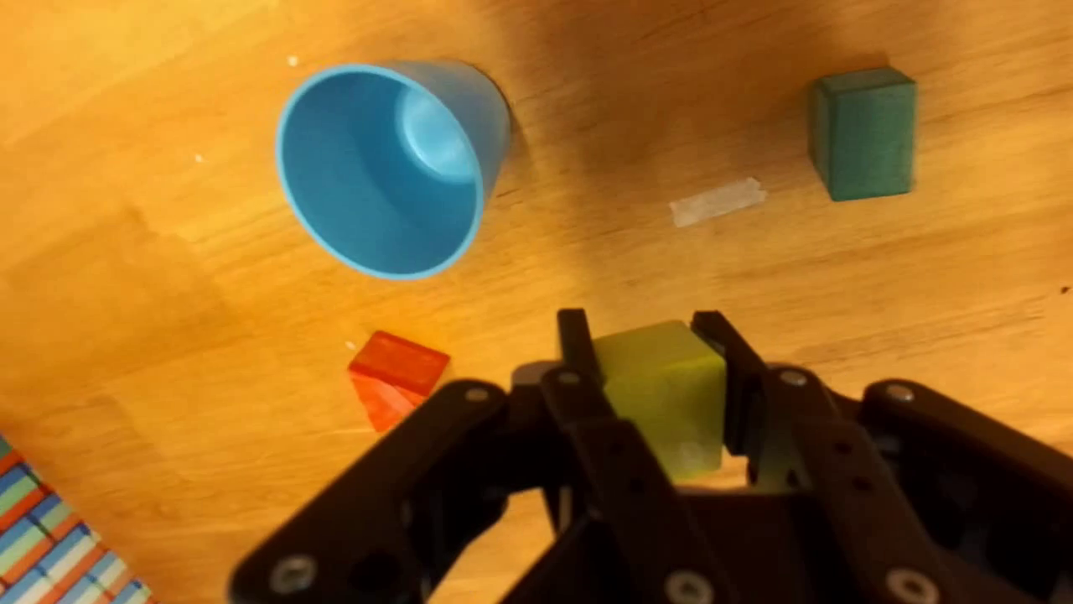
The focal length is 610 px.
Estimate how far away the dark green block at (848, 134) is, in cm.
23.8
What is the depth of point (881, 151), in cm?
24.8
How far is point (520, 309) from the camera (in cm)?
36.1
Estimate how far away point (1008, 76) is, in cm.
25.5
